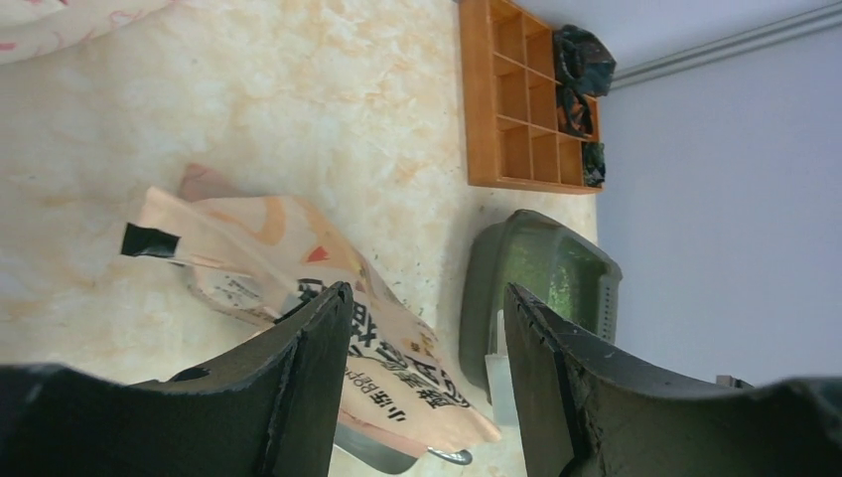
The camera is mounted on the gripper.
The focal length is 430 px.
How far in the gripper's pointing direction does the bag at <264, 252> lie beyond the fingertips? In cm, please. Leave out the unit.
6.2
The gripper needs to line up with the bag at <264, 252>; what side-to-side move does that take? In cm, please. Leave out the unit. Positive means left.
8.9
